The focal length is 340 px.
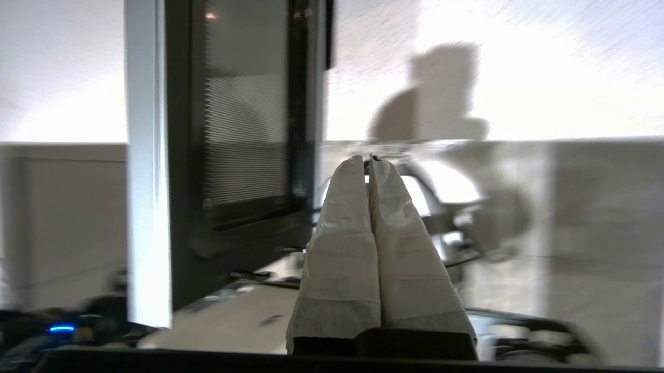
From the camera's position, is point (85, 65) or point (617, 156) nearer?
point (617, 156)

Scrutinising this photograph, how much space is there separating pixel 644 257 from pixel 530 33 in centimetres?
27.8

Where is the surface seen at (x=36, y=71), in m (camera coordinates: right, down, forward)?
(-0.626, -0.244, 0.689)

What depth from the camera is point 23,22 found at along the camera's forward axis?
2.266ft

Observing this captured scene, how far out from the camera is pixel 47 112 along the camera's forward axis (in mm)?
687

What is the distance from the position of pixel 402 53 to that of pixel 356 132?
11.4cm

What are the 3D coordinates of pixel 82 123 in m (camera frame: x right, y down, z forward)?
(-0.500, -0.127, 0.649)

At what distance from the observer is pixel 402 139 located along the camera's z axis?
0.428m

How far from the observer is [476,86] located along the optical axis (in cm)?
38.9

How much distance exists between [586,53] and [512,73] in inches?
2.80

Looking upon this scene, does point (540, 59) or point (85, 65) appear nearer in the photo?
point (540, 59)

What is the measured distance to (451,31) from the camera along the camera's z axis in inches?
15.45

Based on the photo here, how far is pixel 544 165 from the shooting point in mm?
384

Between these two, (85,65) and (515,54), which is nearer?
(515,54)

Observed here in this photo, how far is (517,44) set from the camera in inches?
14.53

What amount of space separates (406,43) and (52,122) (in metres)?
0.732

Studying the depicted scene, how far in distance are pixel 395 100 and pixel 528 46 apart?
6.19 inches

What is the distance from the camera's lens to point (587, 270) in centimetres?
38.6

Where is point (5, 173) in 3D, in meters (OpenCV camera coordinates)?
(-0.755, -0.031, 0.752)

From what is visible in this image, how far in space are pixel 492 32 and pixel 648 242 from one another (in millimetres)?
289

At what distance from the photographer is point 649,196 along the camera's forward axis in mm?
352
